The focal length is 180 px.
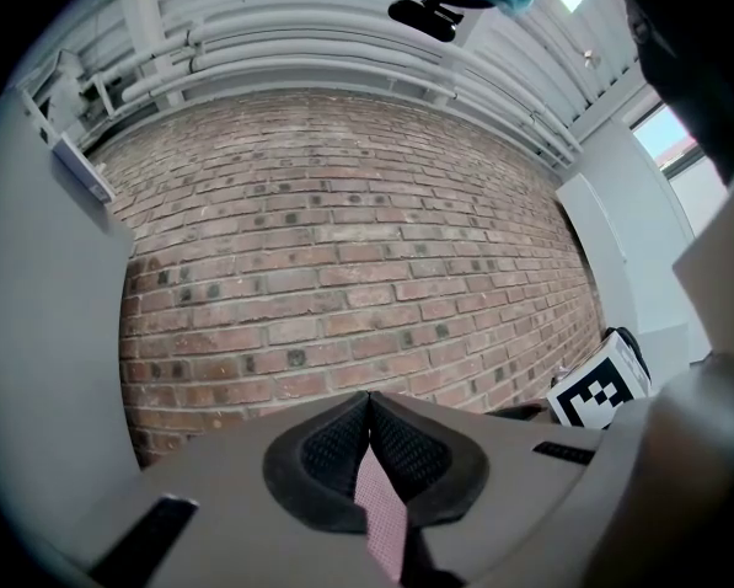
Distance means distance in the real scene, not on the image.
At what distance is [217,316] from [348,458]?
0.434m

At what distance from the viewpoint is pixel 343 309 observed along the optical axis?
1.395 ft

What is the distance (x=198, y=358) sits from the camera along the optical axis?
0.319 meters

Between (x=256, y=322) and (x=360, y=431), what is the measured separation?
375 mm

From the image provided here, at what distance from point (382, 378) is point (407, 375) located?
6.2 centimetres

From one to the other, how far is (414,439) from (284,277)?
0.421m

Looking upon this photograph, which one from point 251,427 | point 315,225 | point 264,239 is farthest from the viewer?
point 315,225

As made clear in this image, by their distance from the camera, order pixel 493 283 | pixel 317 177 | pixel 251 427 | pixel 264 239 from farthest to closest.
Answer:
1. pixel 493 283
2. pixel 317 177
3. pixel 264 239
4. pixel 251 427

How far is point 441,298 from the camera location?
49.2cm

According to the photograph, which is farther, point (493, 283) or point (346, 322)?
point (493, 283)

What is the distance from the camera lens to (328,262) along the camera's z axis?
1.468 ft

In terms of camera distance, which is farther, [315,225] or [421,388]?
[315,225]

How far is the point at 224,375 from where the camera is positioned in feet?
1.066

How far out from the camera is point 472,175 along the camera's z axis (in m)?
0.730

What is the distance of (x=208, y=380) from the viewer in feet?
1.024

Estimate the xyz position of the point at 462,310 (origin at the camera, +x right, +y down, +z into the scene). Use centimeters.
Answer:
(27.5, 4.7, 49.6)

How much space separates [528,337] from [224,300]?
941 millimetres

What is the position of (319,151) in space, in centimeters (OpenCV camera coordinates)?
(-16.8, -50.1, 55.4)

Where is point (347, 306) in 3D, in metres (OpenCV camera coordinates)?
(-0.046, 0.030, 0.428)

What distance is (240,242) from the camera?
41.2 cm

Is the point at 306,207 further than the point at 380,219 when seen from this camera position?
No

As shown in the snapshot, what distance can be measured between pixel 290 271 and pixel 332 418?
402mm

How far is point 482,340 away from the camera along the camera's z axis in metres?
0.486
